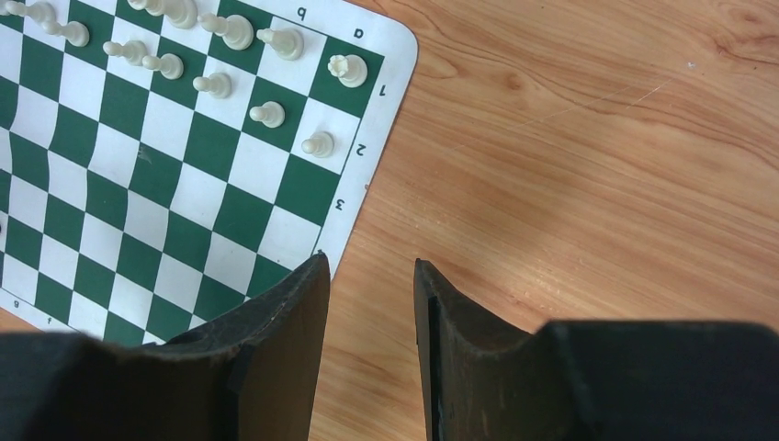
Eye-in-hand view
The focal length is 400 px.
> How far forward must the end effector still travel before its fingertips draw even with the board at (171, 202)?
10.7 cm
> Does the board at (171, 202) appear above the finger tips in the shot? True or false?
true
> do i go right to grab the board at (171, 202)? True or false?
false
